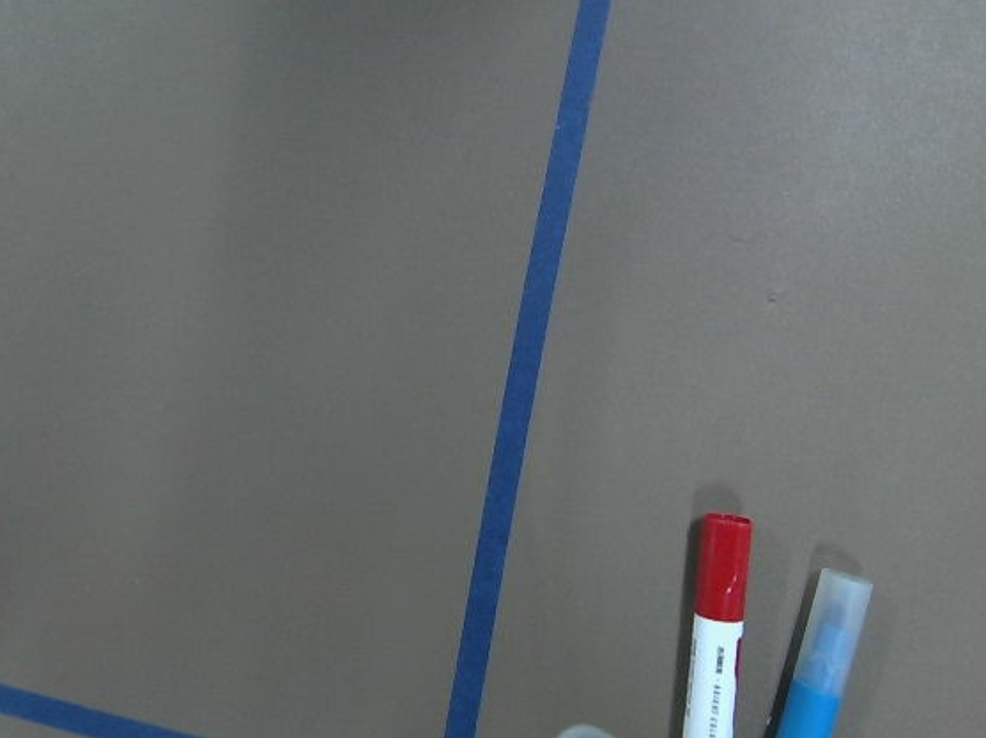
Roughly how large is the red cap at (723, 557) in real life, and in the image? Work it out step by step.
Actual size ≈ 3.2 cm
Endpoints: (719, 620), (727, 514)
Size in the image = √((727 − 719)² + (620 − 514)²) = 106 px
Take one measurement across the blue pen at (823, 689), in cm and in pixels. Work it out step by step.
Actual size ≈ 1.5 cm
Endpoints: (792, 681), (841, 695)
Size in the image = √((841 − 792)² + (695 − 681)²) = 51 px
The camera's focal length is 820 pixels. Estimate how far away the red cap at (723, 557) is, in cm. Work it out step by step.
Distance = focal length × actual size ÷ size in the image = 820 × 3.2 ÷ 106 = 24.8 cm
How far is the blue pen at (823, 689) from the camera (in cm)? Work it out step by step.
Distance = focal length × actual size ÷ size in the image = 820 × 1.5 ÷ 51 = 24.1 cm
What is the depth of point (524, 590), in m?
0.268
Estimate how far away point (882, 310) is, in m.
0.259
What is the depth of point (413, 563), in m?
0.272
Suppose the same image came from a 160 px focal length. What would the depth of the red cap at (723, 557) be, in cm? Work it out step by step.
Distance = focal length × actual size ÷ size in the image = 160 × 3.2 ÷ 106 = 4.8 cm
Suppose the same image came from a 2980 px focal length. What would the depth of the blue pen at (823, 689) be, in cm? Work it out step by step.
Distance = focal length × actual size ÷ size in the image = 2980 × 1.5 ÷ 51 = 87.6 cm
